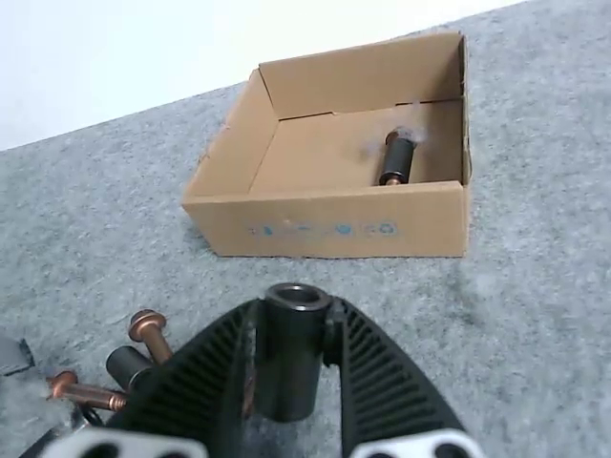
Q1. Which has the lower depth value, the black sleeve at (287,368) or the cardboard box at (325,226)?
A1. the black sleeve

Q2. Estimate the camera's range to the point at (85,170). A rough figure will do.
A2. about 0.41 meters

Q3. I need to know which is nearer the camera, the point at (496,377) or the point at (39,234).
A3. the point at (496,377)

